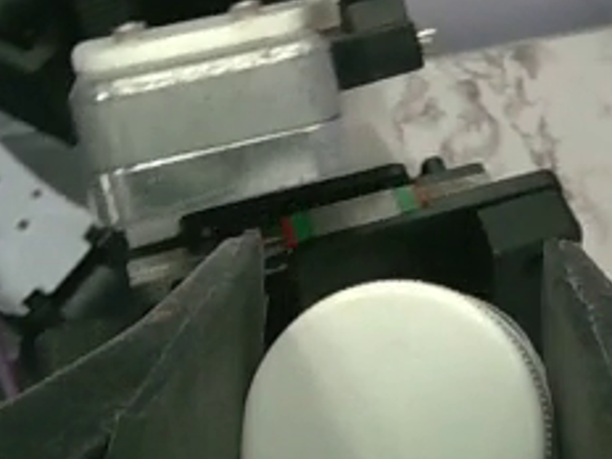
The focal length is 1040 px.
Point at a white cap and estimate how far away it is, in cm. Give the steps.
Pixel: (397, 444)
Endpoints: (244, 448), (550, 448)
Apparent span = 550 - 244 = 306 px
True span ~ 3.6 cm
Distance = focal length * true span / apparent span = 1040 * 3.6 / 306 = 12.2 cm
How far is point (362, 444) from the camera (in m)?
0.119
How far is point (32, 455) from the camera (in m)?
0.077
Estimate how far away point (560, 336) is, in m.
0.124
